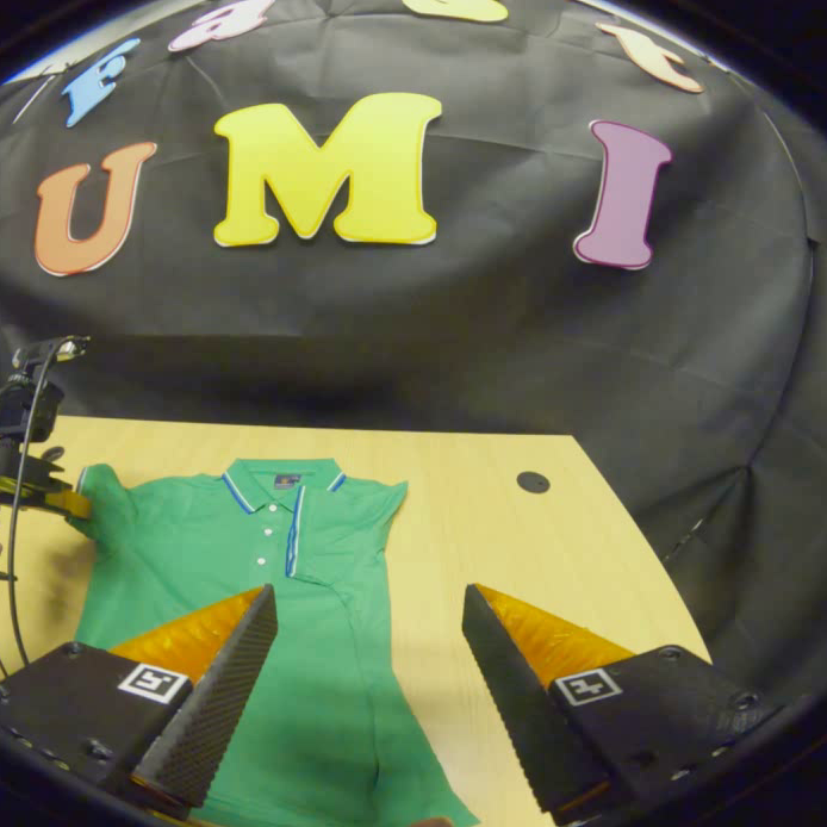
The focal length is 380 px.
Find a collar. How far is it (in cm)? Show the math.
Position in the image: (317, 471)
Edge pixels: (227, 486), (340, 486)
Size in pixels = 340 - 227 = 113 px
Real size ~ 16.1 cm
Distance = focal length * real size / size in pixels = 380 * 16.1 / 113 = 54.1 cm
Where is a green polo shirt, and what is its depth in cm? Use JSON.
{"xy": [206, 534], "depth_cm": 42.2}
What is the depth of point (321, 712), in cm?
23.5
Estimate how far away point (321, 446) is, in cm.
62.7
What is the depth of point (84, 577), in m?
0.32
